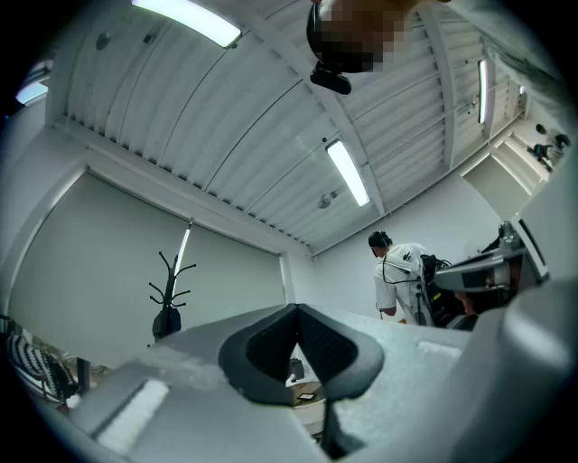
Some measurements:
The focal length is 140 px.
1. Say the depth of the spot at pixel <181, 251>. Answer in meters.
1.336 m
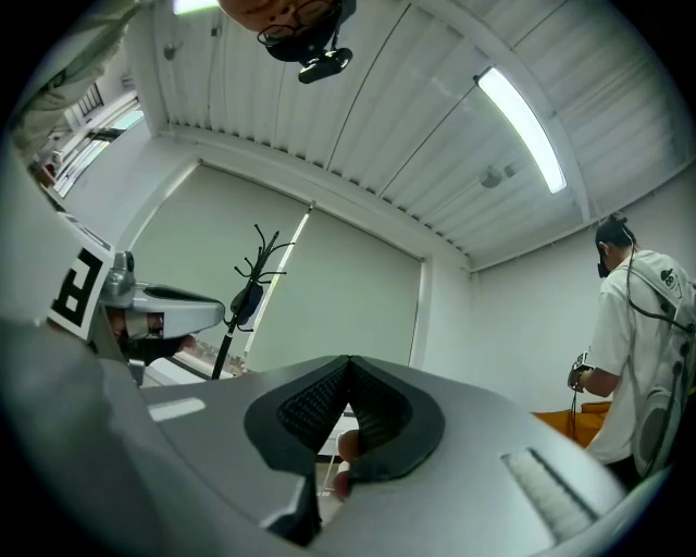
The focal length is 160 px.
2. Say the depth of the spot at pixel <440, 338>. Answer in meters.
1.807 m
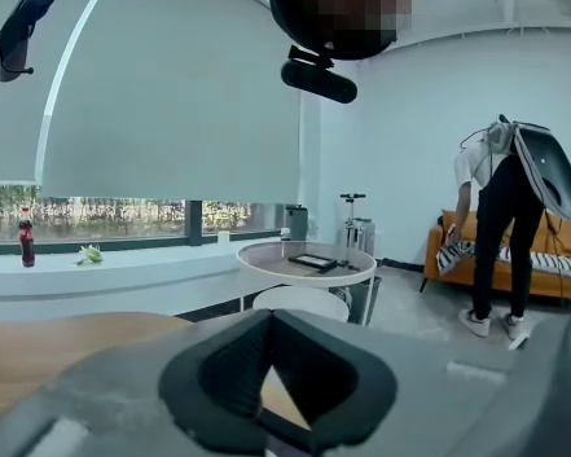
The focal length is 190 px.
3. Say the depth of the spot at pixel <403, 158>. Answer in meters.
1.925 m
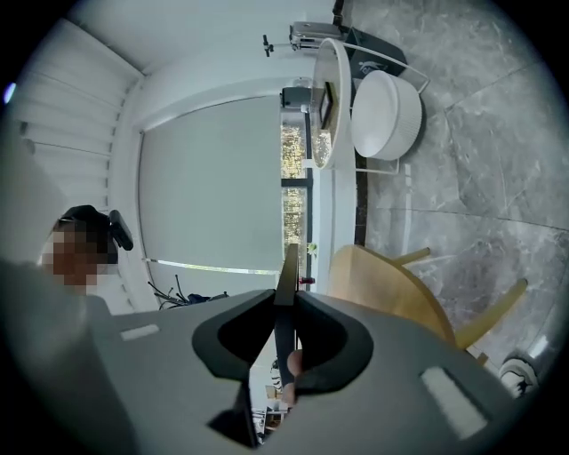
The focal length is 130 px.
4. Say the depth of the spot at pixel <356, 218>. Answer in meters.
0.930 m
